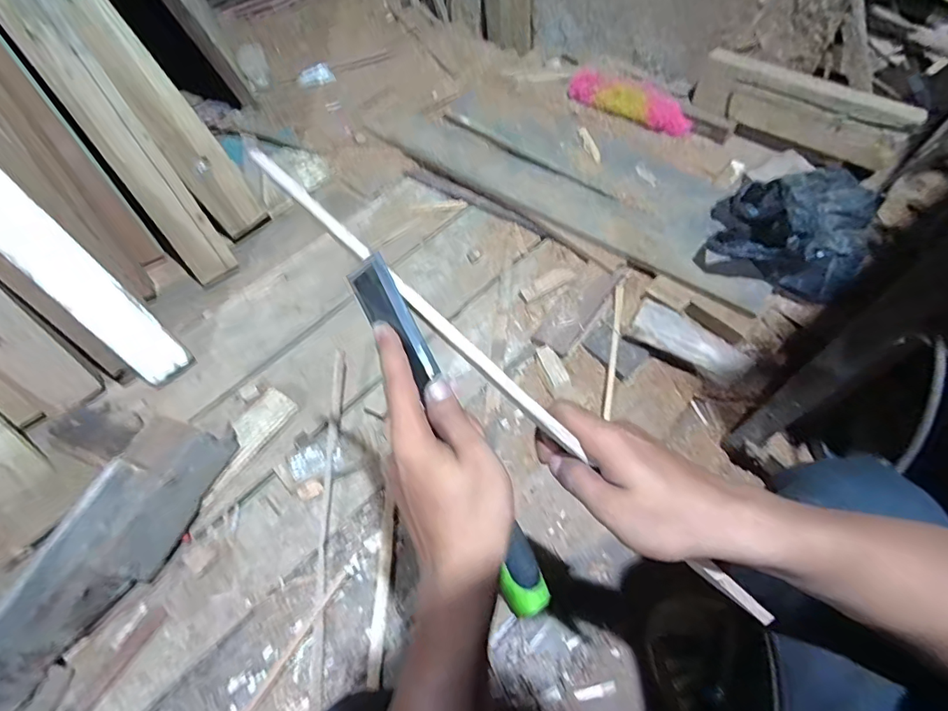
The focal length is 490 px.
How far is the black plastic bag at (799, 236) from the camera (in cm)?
87.6
